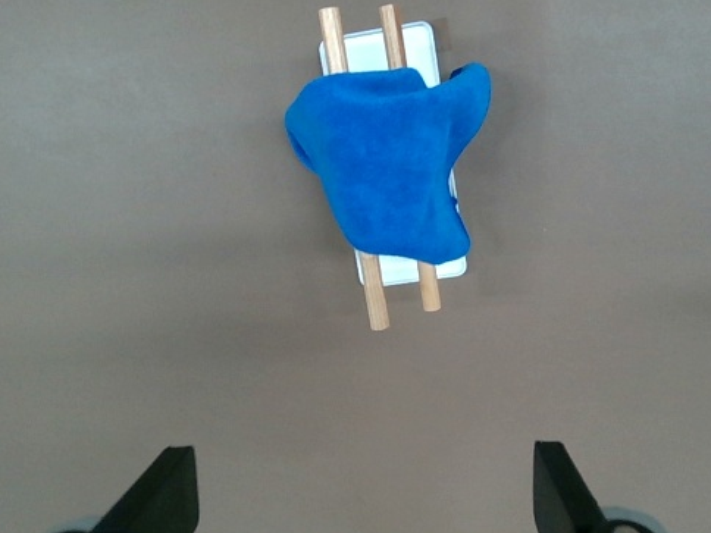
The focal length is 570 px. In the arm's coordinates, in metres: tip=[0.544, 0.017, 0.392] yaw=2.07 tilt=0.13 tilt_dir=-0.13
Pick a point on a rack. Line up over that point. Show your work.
Rack: pixel (378, 306)
Where the gripper would land: (419, 248)
Offset right in the picture ≈ -0.033 m
Offset up in the picture ≈ -0.044 m
Picture right, in the arm's axes = (cos(yaw), sin(yaw)) = (cos(2.07), sin(2.07)) = (-0.479, 0.878)
Picture up, in the arm's axes = (-sin(yaw), cos(yaw)) = (-0.878, -0.479)
Move = offset right · picture right + offset up · picture up = -0.033 · (-0.479, 0.878) + (-0.044) · (-0.878, -0.479) = (0.054, -0.008) m
Target = tip + move = (0.544, 0.017) + (0.054, -0.008) = (0.598, 0.009) m
Length of the move = √(0.054² + (-0.008)²) = 0.055 m
Already lined up (within 0.02 m)? 0.055 ≥ 0.02, so no
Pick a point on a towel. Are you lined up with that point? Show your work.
Towel: pixel (387, 173)
Where the gripper would land: (419, 248)
Offset right in the picture ≈ -0.022 m
Offset up in the picture ≈ 0.058 m
Picture right, in the arm's axes = (cos(yaw), sin(yaw)) = (cos(2.07), sin(2.07)) = (-0.479, 0.878)
Picture up, in the arm's axes = (-sin(yaw), cos(yaw)) = (-0.878, -0.479)
Move = offset right · picture right + offset up · picture up = -0.022 · (-0.479, 0.878) + 0.058 · (-0.878, -0.479) = (-0.040, -0.047) m
Target = tip + move = (0.544, 0.017) + (-0.040, -0.047) = (0.504, -0.030) m
Length of the move = √((-0.040)² + (-0.047)²) = 0.062 m
Lined up (within 0.02 m)? 0.062 ≥ 0.02, so no
